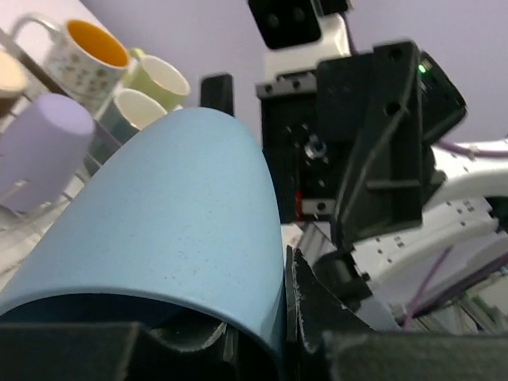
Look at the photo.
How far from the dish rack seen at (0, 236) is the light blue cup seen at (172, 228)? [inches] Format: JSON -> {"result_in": 15}
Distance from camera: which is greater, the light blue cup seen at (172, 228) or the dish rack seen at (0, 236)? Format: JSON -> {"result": "dish rack"}
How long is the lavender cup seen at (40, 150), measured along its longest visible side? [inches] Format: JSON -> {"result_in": 5}
